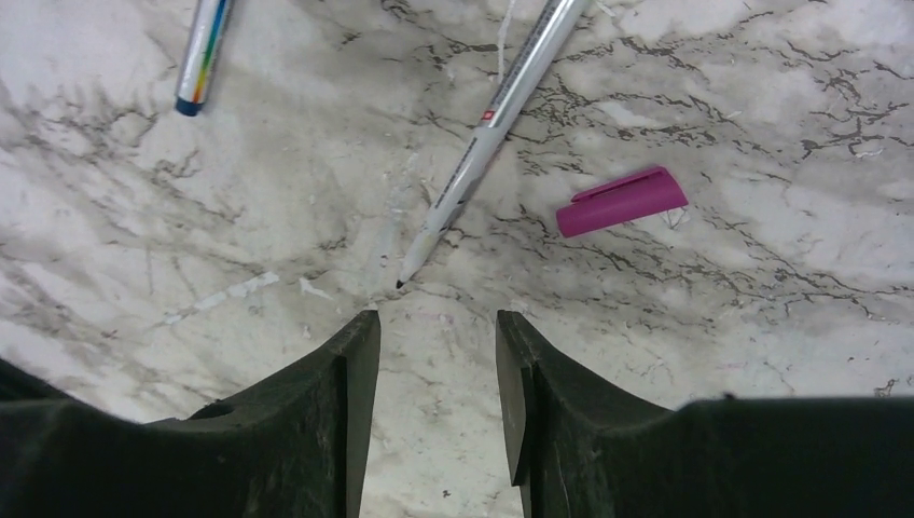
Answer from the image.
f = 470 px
Q: Where should a robot be, left or right of the magenta cap at (639, 194), to pull it away from the side edge of the picture it's nearest?
A: left
Q: If every pixel's x were replaced by width minus x, which side would the magenta cap at (639, 194) land on, left or right?
A: left
